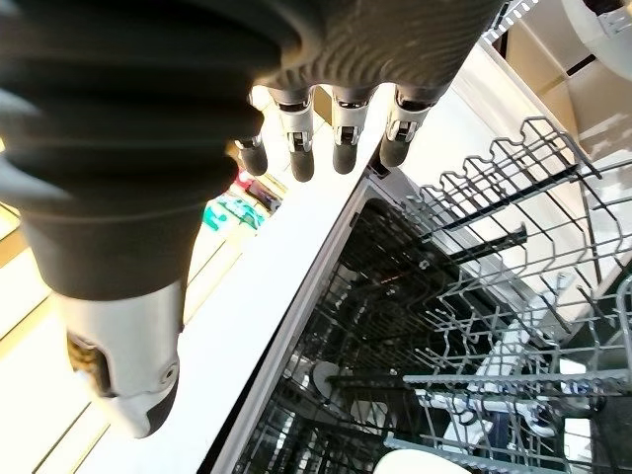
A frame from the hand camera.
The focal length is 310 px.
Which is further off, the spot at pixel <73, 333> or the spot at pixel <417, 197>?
The more distant is the spot at pixel <417, 197>.

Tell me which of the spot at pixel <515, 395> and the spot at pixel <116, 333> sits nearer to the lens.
Should be the spot at pixel <116, 333>.

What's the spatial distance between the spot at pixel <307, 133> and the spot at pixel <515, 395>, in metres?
That's roughly 0.321 m.

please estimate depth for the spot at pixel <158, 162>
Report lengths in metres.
Roughly 0.052 m from the viewpoint.

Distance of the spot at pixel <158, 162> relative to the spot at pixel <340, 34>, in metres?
0.048 m or so.

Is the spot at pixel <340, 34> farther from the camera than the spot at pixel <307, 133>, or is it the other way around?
the spot at pixel <307, 133>

